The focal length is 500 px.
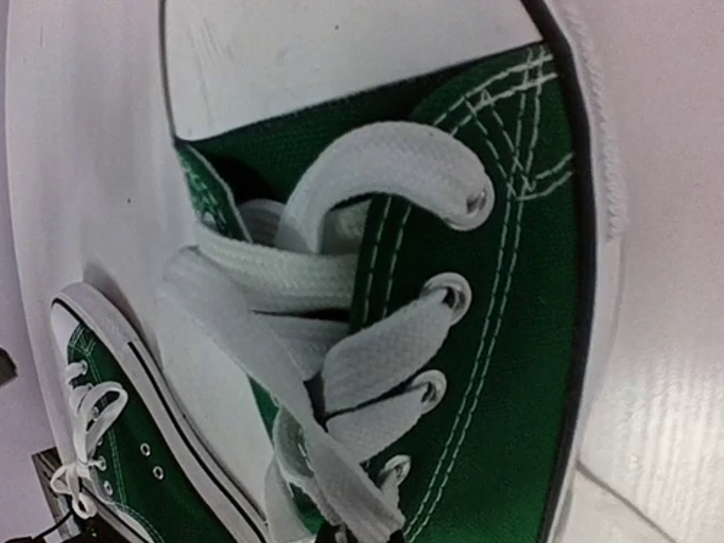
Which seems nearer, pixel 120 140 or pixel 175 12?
pixel 175 12

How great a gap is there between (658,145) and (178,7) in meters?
0.26

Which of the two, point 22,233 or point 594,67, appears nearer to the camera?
point 594,67

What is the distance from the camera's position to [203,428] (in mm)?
303

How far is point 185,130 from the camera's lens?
260 millimetres

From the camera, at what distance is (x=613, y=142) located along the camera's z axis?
13.8cm

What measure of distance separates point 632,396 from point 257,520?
23.3 cm

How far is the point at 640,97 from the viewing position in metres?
0.13

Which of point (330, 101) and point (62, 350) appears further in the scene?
point (62, 350)

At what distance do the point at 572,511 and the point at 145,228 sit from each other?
0.29 metres

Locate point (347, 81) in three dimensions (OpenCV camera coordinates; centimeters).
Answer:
(-0.6, -7.7, 19.1)

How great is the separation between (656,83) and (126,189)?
1.020 feet

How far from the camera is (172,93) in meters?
0.26

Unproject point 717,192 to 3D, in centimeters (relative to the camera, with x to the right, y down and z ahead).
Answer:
(10.5, -2.4, 12.1)

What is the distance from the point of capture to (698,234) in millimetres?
127

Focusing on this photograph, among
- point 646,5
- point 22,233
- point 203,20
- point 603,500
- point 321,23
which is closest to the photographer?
point 646,5

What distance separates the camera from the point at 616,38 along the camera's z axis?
130 millimetres

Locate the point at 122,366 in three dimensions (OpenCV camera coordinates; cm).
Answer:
(-16.0, 6.3, 30.3)

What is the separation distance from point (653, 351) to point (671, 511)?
0.06 meters

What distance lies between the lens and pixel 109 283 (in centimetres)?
35.2

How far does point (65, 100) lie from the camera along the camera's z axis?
363 mm

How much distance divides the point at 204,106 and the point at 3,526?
25.92 inches

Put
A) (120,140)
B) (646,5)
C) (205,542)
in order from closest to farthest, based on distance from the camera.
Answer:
(646,5) < (205,542) < (120,140)
